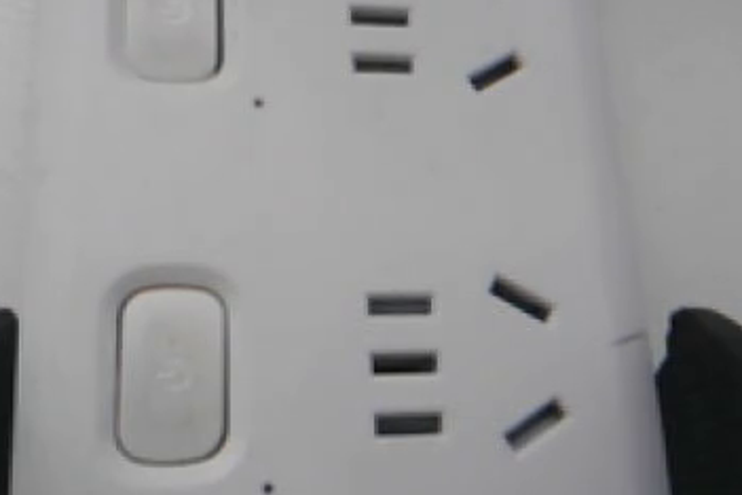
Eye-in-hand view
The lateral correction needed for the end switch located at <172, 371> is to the left.
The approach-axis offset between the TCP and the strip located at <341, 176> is 0.7 cm.
